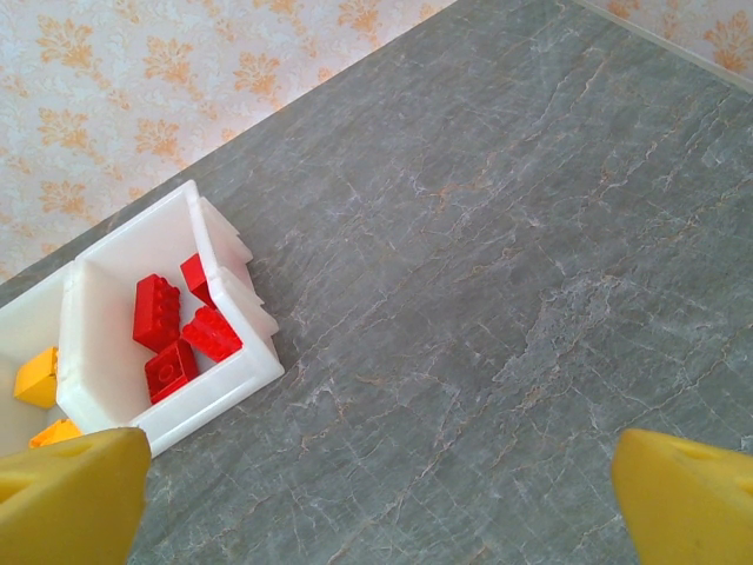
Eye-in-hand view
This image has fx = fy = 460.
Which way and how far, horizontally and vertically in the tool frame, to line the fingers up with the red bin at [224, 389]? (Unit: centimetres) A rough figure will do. left by 11 / down by 13
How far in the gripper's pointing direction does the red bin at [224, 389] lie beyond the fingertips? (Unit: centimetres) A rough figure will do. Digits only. 18
